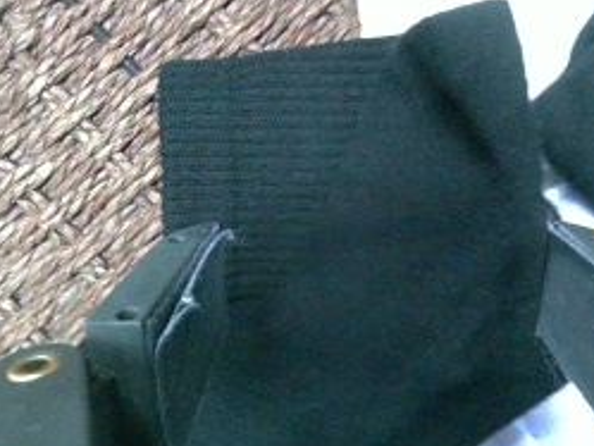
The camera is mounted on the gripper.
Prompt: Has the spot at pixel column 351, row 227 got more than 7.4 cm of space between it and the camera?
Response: yes

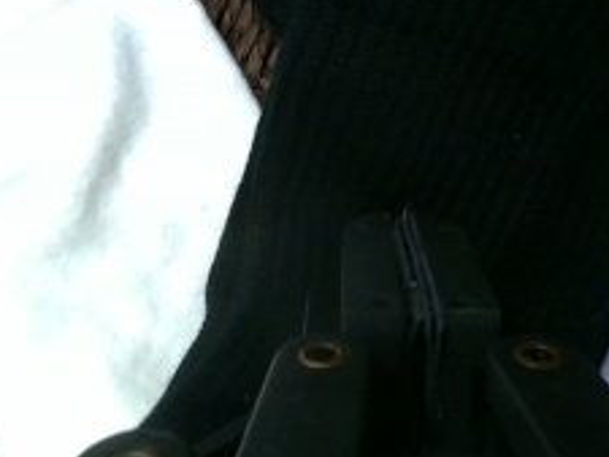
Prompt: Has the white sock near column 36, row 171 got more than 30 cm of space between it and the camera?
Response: no

